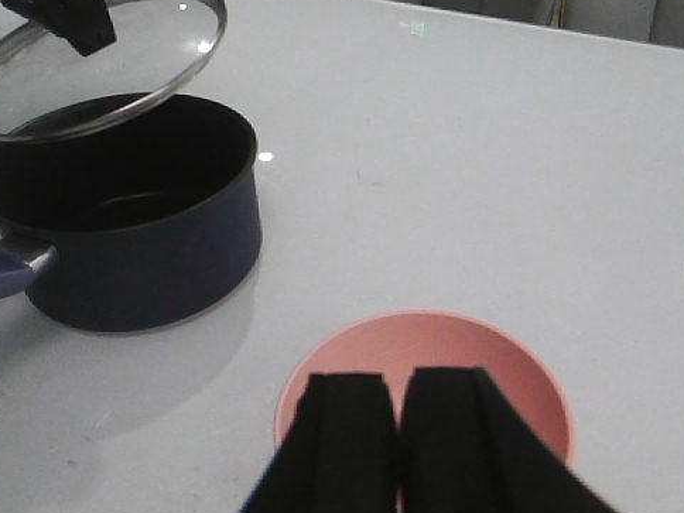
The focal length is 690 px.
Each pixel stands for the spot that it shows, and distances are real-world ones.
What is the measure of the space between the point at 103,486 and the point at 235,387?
0.084 meters

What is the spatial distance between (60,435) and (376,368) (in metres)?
0.174

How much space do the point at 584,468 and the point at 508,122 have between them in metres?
0.379

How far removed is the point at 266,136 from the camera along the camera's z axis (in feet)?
2.111

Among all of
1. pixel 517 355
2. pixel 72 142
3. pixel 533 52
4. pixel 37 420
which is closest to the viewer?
pixel 517 355

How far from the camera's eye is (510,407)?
96mm

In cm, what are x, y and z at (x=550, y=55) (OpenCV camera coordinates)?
(23.4, -22.5, 76.5)

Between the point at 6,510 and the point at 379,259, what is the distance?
0.869ft

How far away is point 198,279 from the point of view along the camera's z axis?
43.6 centimetres

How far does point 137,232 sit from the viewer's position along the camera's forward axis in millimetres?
391

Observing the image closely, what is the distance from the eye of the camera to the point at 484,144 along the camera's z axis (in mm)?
619

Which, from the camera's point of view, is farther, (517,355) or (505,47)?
(505,47)

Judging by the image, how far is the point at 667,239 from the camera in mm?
502

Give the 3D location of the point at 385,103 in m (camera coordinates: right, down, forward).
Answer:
(0.043, -0.152, 0.688)

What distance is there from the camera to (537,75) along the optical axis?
2.384ft

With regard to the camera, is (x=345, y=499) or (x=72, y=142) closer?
(x=345, y=499)

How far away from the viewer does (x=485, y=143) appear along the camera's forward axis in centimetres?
61.9

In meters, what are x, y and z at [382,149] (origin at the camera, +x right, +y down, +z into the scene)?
(0.036, -0.096, 0.618)

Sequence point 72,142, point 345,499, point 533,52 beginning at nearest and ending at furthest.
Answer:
point 345,499 < point 72,142 < point 533,52

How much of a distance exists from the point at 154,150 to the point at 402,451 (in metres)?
0.479

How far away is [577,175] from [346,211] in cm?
19.8

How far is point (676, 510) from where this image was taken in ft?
1.102

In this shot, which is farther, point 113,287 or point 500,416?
point 113,287
